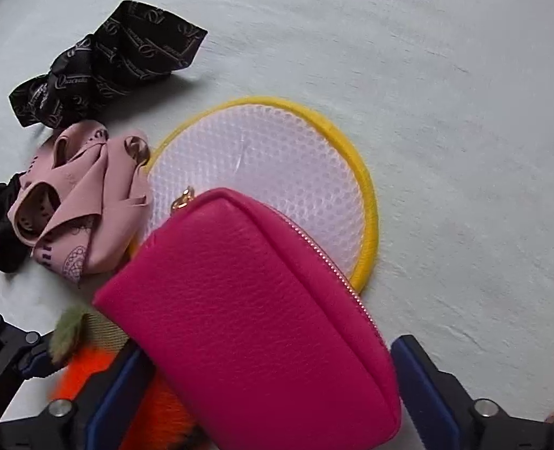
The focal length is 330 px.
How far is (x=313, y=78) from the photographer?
5.61 inches

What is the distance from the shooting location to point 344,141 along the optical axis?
12.0 cm

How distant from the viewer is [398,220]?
0.400 ft

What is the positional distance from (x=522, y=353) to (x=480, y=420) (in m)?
0.065

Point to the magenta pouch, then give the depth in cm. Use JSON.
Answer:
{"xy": [259, 341], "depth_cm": 8.2}

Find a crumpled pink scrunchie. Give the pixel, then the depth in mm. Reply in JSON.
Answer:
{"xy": [77, 212], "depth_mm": 119}

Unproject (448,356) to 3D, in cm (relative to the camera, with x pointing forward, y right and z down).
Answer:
(10.7, 6.7, 4.9)

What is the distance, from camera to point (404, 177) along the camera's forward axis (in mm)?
124

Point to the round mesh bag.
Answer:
[270, 153]

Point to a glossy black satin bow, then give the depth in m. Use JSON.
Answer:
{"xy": [109, 62], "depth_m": 0.144}

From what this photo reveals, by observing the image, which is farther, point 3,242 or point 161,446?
point 3,242

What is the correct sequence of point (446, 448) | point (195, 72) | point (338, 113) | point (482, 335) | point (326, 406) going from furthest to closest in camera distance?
point (195, 72) > point (338, 113) > point (482, 335) > point (326, 406) > point (446, 448)

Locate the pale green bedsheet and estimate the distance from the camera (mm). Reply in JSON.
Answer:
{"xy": [485, 72], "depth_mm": 123}

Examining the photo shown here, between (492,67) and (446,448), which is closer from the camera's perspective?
(446,448)

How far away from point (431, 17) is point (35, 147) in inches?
10.41

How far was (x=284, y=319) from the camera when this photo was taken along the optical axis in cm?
8.2

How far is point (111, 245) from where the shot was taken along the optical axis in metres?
0.126

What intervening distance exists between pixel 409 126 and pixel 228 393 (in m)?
0.122

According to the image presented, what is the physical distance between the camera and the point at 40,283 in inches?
6.40

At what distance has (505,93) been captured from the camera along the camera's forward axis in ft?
0.390

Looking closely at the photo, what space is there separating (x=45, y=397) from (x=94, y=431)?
0.487 feet

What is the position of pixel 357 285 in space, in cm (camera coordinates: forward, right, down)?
(11.2, 2.8, 2.1)
